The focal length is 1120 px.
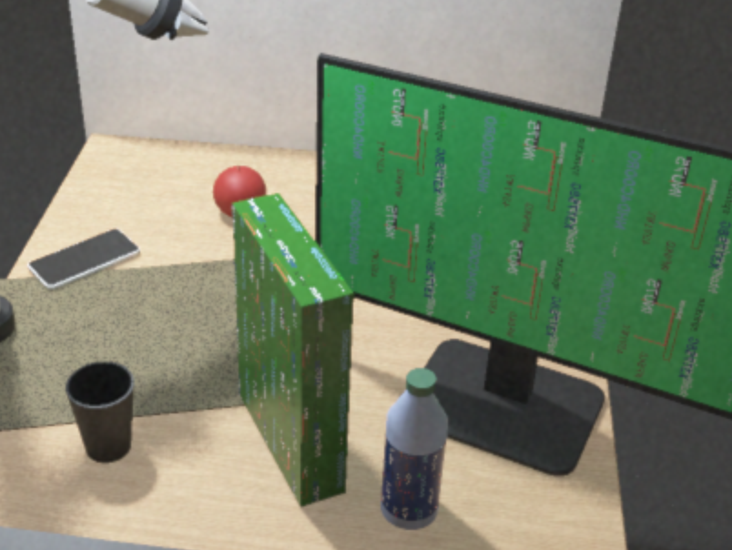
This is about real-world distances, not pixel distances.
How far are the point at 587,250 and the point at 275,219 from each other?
1.101ft

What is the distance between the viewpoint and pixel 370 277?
1376mm

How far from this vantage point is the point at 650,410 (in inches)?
106.73

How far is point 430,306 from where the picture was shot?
136.0cm

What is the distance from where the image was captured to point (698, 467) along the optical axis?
2573 mm

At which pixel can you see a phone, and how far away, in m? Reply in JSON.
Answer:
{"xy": [82, 259], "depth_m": 1.591}

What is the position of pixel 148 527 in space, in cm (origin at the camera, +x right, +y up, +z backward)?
(-23.9, -27.8, -122.6)

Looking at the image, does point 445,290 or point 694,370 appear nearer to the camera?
point 694,370

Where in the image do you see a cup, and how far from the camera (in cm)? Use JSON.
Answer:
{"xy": [106, 421], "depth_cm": 124.6}

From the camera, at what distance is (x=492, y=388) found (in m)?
1.404

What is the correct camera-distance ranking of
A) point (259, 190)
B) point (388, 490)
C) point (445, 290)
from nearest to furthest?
1. point (388, 490)
2. point (445, 290)
3. point (259, 190)

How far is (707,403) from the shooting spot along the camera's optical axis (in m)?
1.265

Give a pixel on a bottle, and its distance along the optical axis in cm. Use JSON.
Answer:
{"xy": [414, 454], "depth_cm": 117.1}

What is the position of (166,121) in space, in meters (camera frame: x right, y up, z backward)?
(-0.336, 0.260, -1.868)

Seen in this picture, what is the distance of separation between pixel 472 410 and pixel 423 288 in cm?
16.4

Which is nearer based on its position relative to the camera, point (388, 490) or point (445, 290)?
point (388, 490)

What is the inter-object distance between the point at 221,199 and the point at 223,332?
262mm

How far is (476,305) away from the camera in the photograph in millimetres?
1329

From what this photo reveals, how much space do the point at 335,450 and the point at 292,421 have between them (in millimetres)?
61

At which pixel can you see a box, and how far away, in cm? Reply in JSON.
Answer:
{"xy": [294, 346], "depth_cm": 113.4}

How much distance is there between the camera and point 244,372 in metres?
1.342
